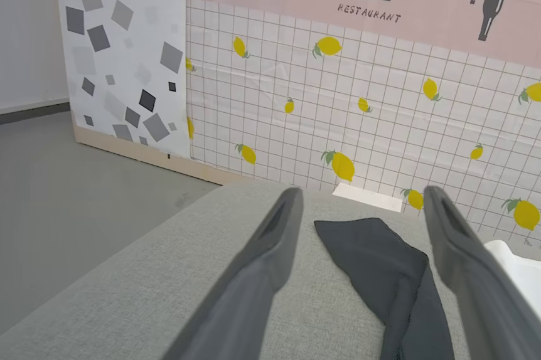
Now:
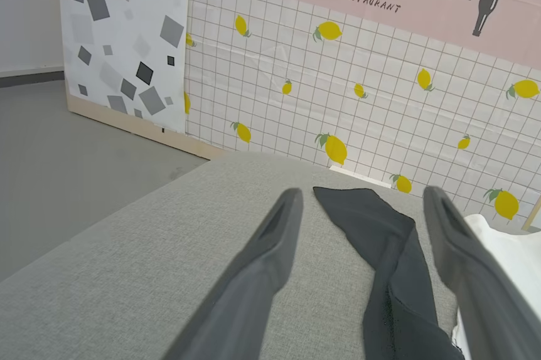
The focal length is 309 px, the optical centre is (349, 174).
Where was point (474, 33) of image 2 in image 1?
[480, 38]
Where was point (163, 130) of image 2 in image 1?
[169, 156]
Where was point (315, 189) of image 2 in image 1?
[316, 223]
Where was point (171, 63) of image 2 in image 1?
[172, 89]
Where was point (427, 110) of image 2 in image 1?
[435, 120]
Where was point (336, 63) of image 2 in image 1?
[337, 78]
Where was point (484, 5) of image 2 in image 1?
[489, 8]
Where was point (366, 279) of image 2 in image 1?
[374, 337]
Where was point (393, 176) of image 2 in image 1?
[404, 191]
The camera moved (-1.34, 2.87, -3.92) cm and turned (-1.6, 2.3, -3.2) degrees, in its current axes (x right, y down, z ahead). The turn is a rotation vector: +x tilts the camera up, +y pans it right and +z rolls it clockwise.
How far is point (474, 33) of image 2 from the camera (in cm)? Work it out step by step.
Same point in image 1: (480, 38)
Lens distortion: small
With the camera's turn undone = (480, 38) rotated by (1.6, -2.3, 3.2) degrees = (475, 37)
Disparity in y = 37 - 33 = 4 px, too small to triangulate
Depth ~ 84.9 cm
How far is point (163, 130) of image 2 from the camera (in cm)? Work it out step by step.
Same point in image 1: (169, 156)
Lens distortion: small
With the camera's turn undone = (169, 156) rotated by (1.6, -2.3, 3.2) degrees = (153, 136)
Disparity in x = 153 - 163 = -10 px
Pixels from centre = 153 - 349 = -196 px
Depth = (focal length * move right - pixels from centre * move ahead) / disparity = (309 * (-1.34) - (-196) * (-3.92)) / (-10) = (-414.06 - 768.32) / (-10) = -1182.38 / (-10) = 118.2 cm
